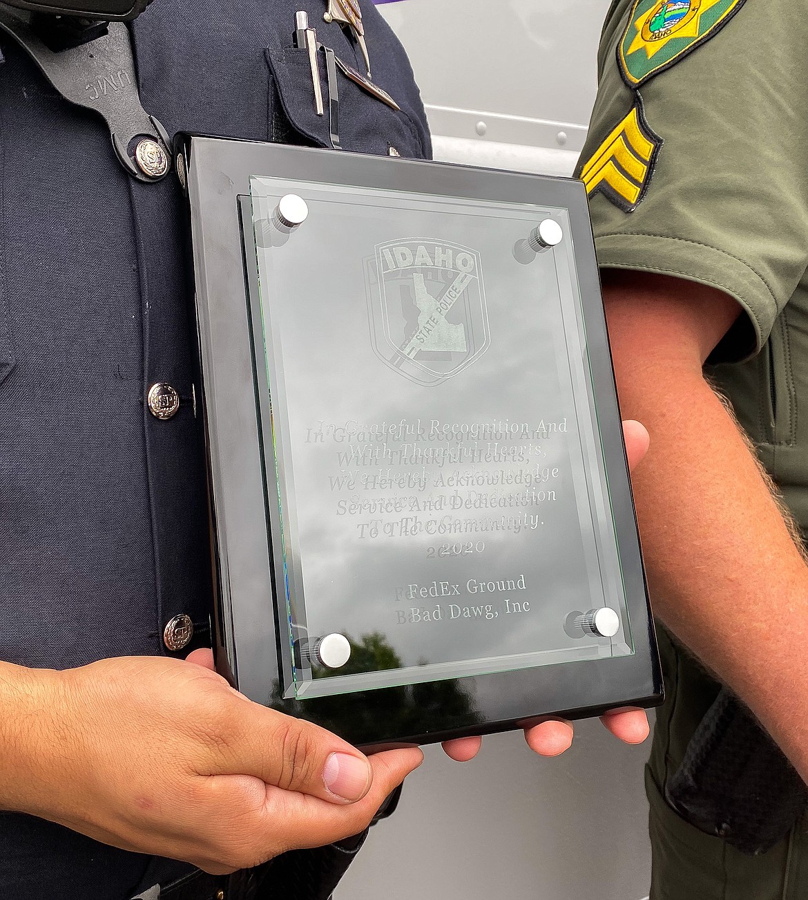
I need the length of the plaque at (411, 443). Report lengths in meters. 0.291
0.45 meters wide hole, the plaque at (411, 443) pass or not yep
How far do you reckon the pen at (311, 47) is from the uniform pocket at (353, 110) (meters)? 0.044
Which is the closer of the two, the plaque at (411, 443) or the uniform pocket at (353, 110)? plaque
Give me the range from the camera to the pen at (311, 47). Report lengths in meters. 0.618
